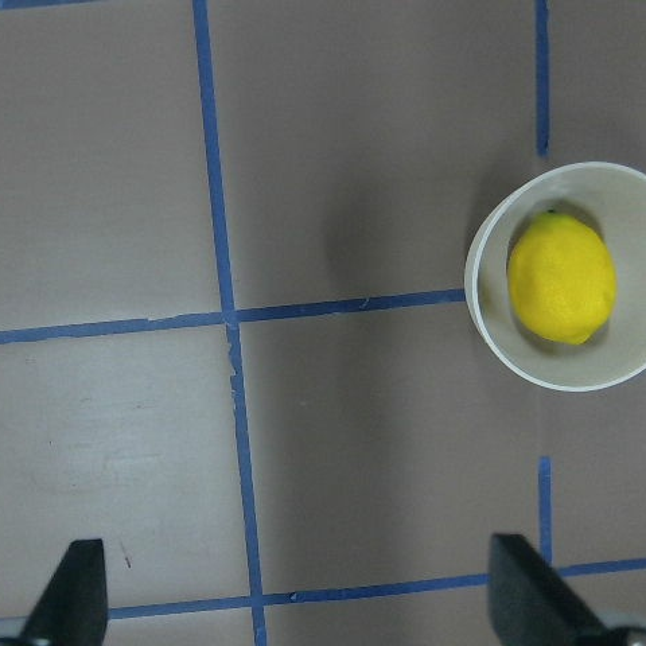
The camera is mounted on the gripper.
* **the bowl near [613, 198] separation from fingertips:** 385mm
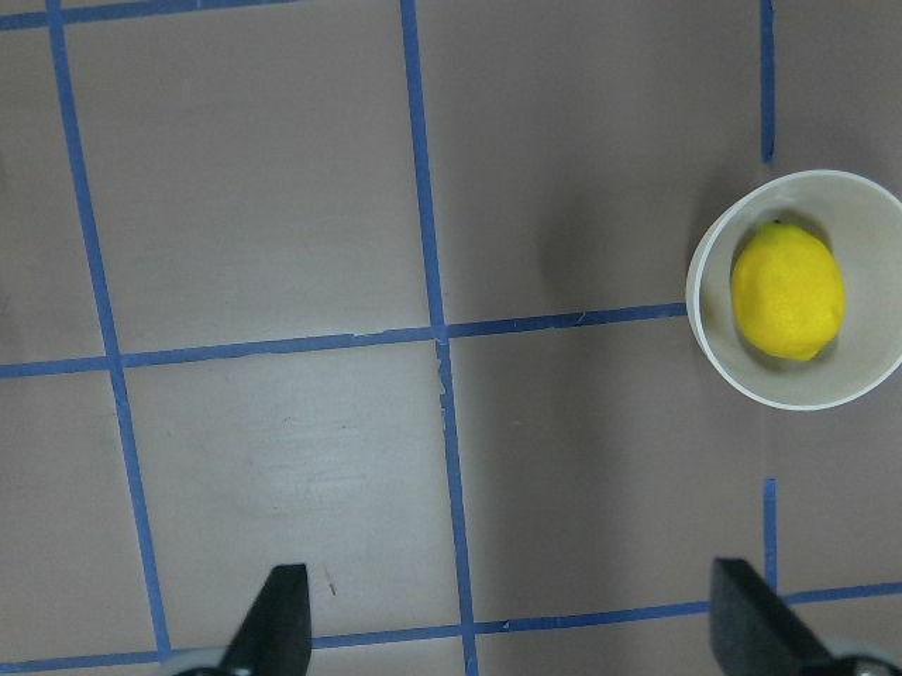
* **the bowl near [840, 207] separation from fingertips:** 384mm
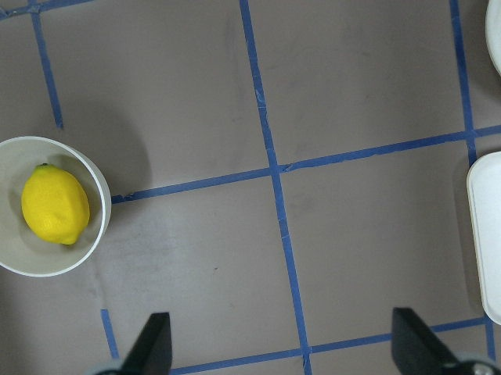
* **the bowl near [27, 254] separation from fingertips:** 364mm
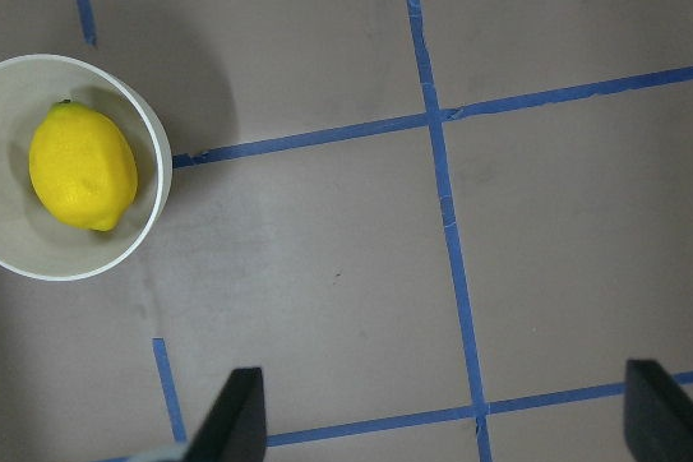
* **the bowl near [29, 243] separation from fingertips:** 373mm
